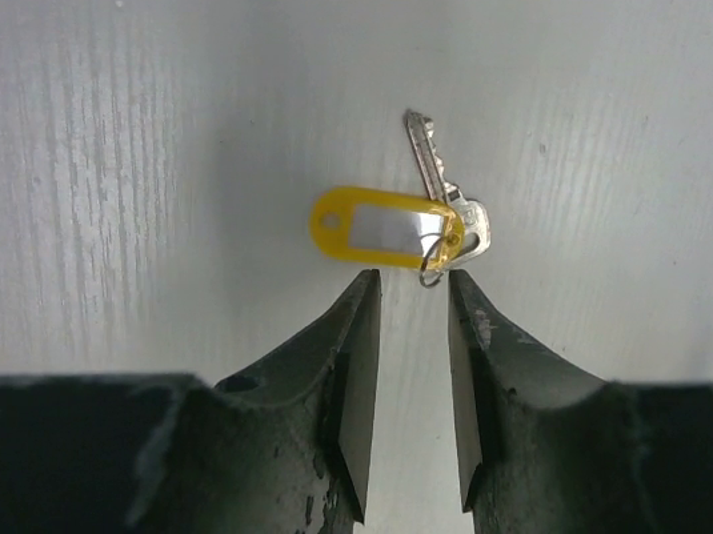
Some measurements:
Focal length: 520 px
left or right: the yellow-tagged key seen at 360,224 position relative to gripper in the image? Left
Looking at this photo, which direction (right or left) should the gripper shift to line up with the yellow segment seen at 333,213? Left
